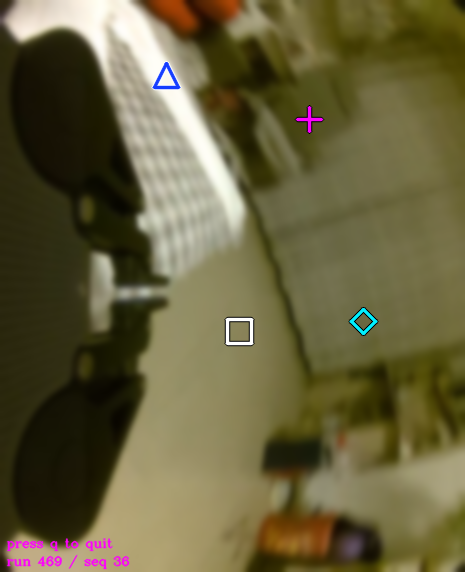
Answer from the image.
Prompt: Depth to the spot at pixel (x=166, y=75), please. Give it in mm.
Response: 356 mm.

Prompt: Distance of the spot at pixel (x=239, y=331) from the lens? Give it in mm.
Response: 1238 mm.

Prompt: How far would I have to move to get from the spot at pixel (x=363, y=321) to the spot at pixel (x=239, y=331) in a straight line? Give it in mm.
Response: 1122 mm.

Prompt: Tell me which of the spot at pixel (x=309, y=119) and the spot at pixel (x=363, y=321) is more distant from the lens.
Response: The spot at pixel (x=363, y=321).

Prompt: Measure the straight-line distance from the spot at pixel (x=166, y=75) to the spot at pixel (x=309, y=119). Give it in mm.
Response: 1504 mm.

